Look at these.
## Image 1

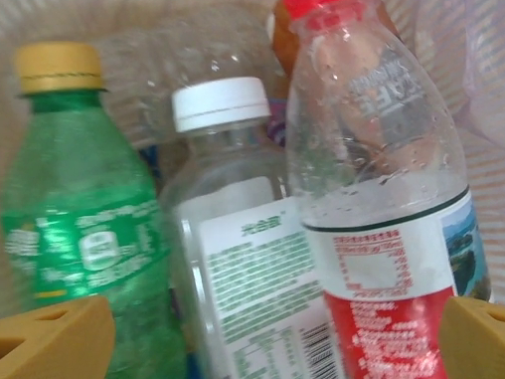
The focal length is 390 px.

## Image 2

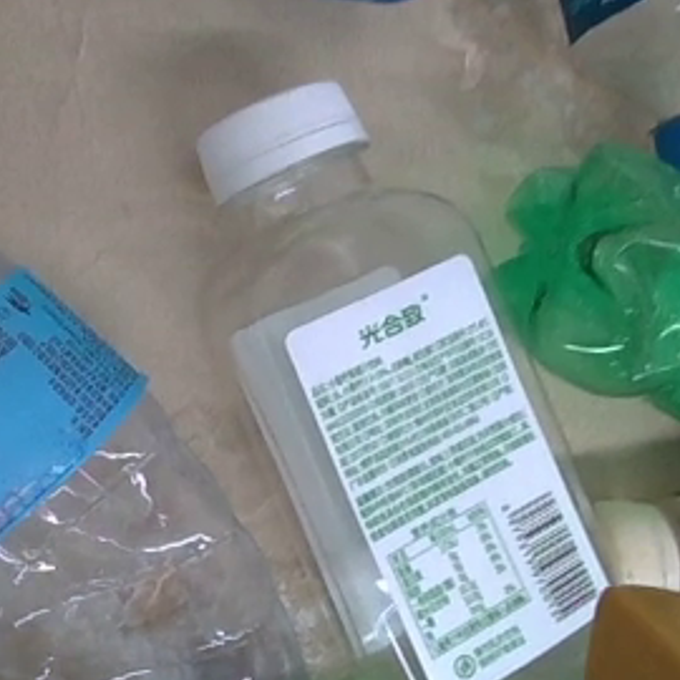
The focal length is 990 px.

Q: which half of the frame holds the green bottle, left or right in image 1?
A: left
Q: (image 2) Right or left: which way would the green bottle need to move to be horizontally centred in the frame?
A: left
